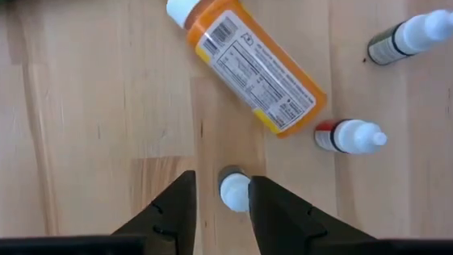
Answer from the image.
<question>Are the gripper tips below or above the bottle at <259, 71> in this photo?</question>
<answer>below</answer>
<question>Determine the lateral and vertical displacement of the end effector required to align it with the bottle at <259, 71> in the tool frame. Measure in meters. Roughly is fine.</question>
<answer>0.02 meters to the right / 0.04 meters up</answer>
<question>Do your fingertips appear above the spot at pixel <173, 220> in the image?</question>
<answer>yes</answer>
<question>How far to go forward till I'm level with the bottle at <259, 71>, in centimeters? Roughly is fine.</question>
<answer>about 4 centimeters</answer>
